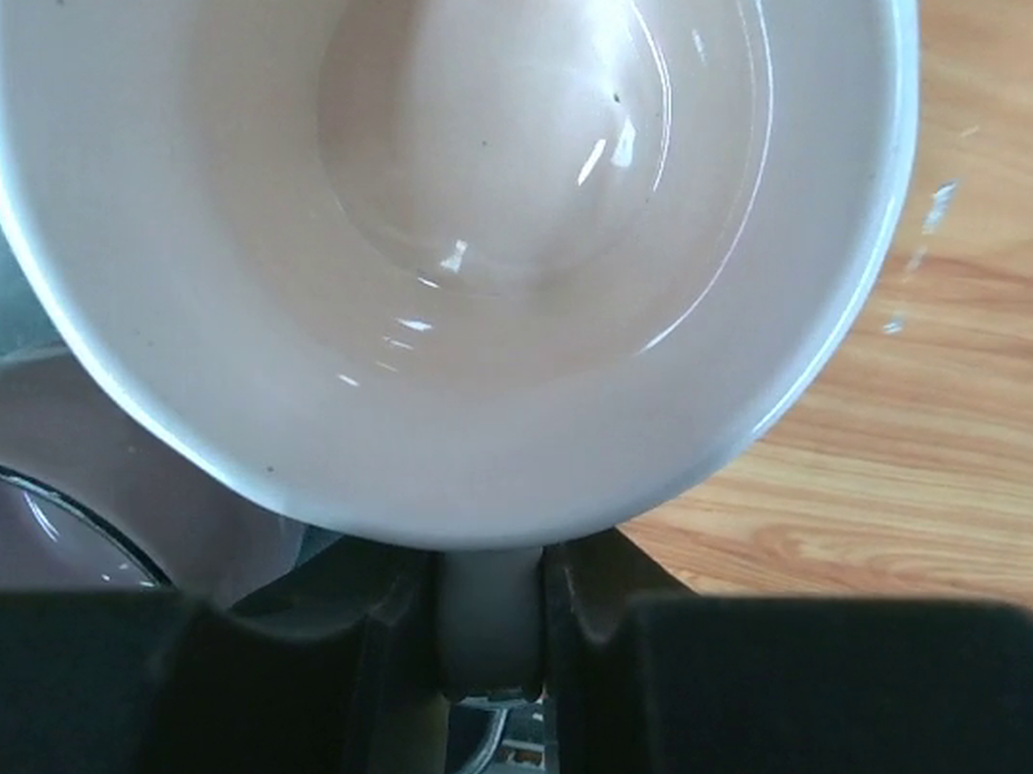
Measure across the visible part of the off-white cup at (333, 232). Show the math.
Actual span ≈ 9.4 cm
Edge pixels: (6, 232), (892, 232)
Span in pixels = 892 - 6 = 886 px
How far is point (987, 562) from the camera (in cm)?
22.7
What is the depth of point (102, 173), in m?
0.086
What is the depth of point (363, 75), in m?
0.139
